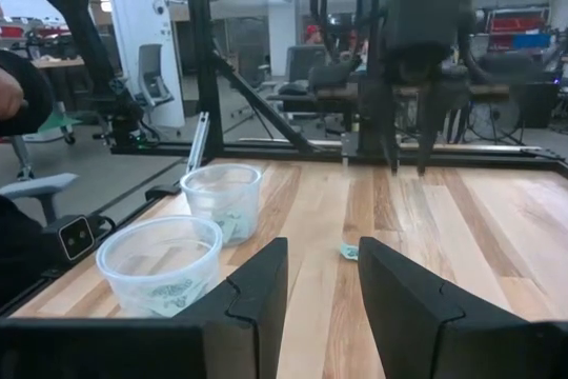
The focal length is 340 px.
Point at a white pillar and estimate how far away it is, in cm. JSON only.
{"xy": [282, 26], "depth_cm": 379.1}
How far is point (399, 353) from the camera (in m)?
0.07
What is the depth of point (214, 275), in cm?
30.6
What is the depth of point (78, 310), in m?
0.35
